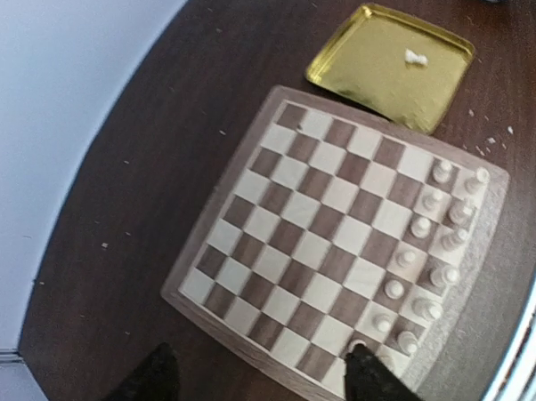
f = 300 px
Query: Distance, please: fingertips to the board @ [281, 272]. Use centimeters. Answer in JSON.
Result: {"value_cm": 19.5}
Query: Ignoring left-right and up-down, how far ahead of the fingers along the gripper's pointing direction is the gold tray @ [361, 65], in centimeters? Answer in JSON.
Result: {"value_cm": 32.6}
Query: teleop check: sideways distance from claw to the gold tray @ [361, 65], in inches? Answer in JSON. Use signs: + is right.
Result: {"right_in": 5.0}
